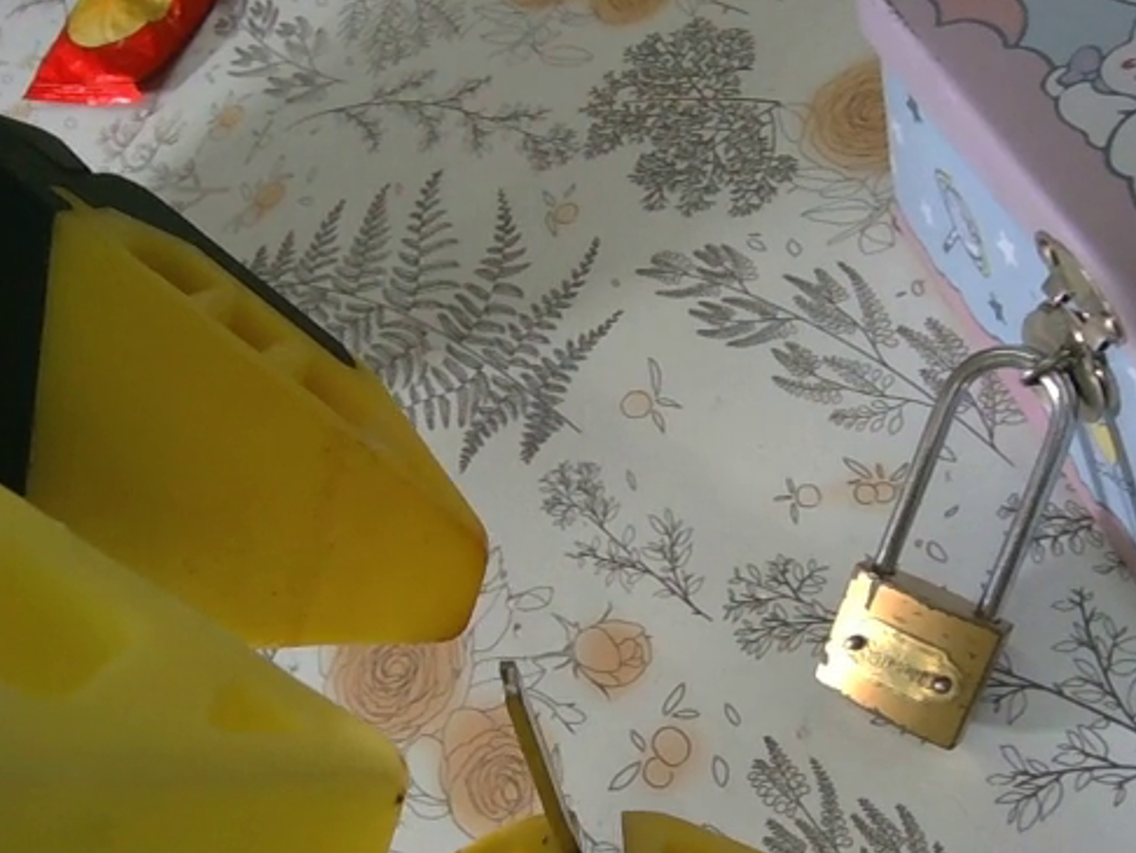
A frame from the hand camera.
The width across the brass padlock at pixel (915,648) works out to 2.4 centimetres.
Between the brass padlock at pixel (915,648) and the pale blue cartoon tin at pixel (1127,108), the one that comes first in depth is the pale blue cartoon tin.
Measured along its longest side, the brass padlock at pixel (915,648) is about 7.1 centimetres.
